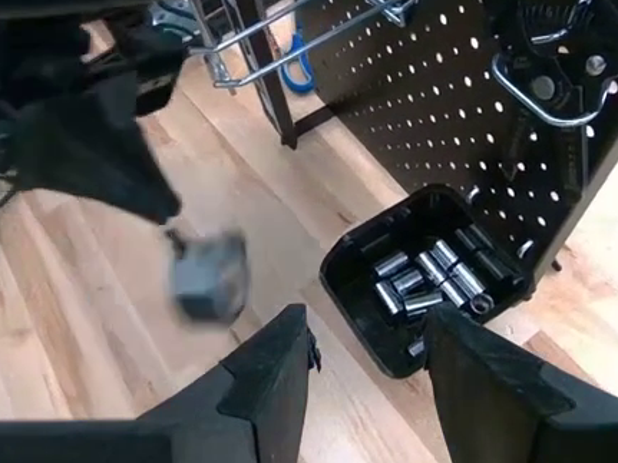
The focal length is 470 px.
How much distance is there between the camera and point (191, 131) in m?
0.553

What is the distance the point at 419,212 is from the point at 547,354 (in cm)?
15.6

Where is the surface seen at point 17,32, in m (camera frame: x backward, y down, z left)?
(-0.232, -0.096, 0.141)

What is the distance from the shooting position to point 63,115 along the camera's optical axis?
231mm

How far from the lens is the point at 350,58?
0.406 m

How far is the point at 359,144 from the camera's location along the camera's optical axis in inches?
19.52

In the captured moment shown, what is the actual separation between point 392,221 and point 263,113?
0.887 ft

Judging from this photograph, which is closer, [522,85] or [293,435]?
[293,435]

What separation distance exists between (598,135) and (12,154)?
0.266 meters

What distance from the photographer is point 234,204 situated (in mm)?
489

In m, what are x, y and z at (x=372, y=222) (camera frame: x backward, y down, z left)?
(-0.333, -0.006, -0.046)

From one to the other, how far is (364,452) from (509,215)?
0.679 feet

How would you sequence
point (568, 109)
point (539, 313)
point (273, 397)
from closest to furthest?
point (273, 397), point (568, 109), point (539, 313)

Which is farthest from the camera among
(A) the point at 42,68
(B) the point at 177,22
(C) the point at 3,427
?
(B) the point at 177,22

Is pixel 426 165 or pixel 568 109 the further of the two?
pixel 426 165

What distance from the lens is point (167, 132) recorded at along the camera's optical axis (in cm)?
55.9

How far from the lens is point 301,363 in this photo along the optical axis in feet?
0.284

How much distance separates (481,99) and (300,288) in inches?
9.09

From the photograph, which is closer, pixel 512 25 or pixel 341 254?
pixel 512 25

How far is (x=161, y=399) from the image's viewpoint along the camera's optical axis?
40.2 cm

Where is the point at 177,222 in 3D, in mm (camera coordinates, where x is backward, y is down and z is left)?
(-493, -9, 137)

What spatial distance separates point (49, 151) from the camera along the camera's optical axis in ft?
0.781

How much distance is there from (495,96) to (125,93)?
0.204 metres
